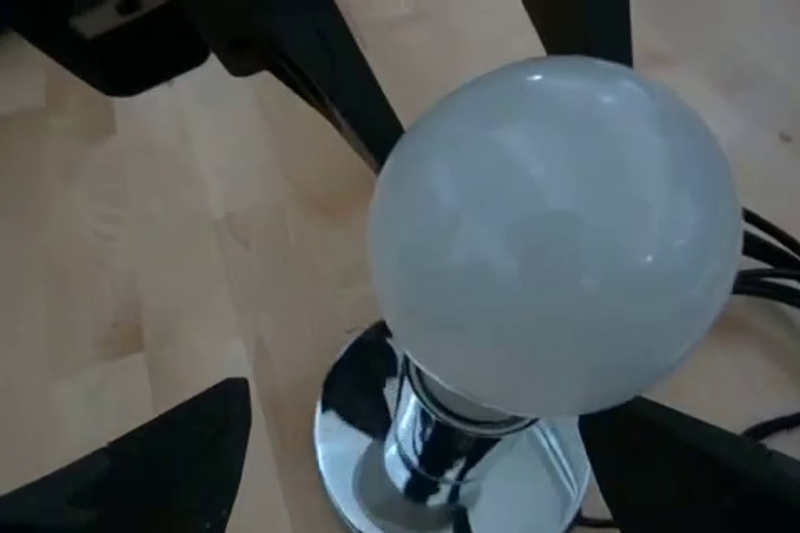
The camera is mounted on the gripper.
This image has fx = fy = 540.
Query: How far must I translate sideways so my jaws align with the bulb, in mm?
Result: 16 right
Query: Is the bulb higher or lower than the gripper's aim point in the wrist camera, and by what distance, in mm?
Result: 41 up
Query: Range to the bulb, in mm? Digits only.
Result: 75
